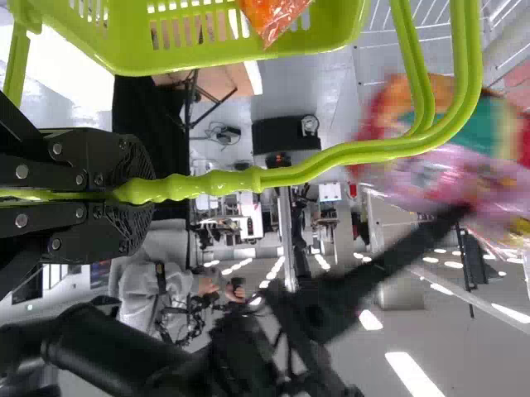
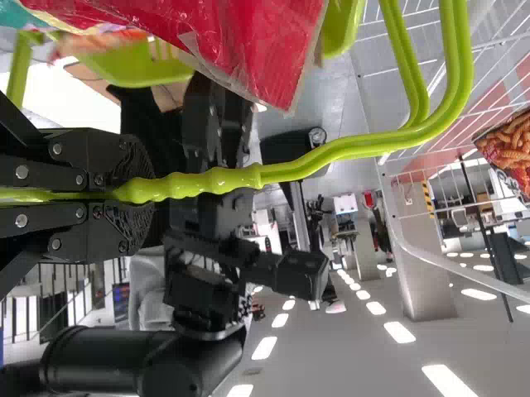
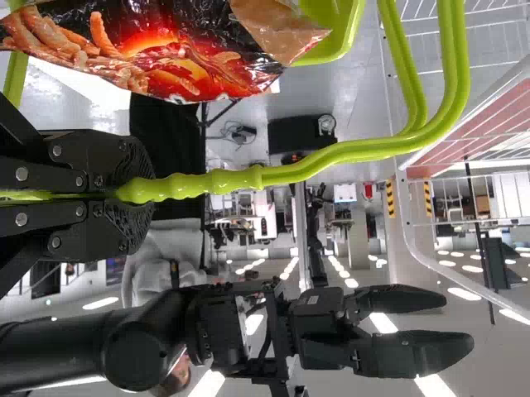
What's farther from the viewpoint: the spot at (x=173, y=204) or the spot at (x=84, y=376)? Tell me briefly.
I'd go with the spot at (x=173, y=204).
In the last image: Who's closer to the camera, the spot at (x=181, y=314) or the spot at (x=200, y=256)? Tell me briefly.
Should be the spot at (x=181, y=314).
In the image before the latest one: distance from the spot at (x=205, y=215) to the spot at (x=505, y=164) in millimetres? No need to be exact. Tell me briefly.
approx 444 mm
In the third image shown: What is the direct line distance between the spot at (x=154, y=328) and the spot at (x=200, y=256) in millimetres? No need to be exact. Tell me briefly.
Straight line: 1403 mm.
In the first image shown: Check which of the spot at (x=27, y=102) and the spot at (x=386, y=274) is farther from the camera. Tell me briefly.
The spot at (x=27, y=102) is deeper.
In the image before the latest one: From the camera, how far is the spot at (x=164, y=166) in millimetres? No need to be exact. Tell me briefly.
It's about 1669 mm away.
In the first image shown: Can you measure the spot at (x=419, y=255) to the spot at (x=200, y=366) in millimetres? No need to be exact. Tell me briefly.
They're about 256 mm apart.
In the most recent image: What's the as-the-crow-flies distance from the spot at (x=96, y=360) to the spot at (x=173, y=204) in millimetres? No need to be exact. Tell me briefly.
I get 1414 mm.
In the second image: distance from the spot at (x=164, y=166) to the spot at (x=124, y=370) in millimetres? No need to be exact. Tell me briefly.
roughly 1410 mm
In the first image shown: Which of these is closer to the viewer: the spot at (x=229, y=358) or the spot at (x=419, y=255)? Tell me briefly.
The spot at (x=419, y=255) sits closer.
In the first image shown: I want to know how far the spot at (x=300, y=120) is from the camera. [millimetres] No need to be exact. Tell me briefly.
About 2784 mm from the camera.
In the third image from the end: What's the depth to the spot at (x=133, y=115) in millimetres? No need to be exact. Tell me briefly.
That's 1573 mm.
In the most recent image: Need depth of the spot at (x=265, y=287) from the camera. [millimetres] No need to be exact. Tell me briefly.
About 356 mm from the camera.
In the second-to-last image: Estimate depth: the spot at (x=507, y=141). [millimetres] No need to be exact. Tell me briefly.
It's roughly 448 mm from the lens.
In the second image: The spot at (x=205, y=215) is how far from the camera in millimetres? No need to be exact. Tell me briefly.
Depth: 292 mm.
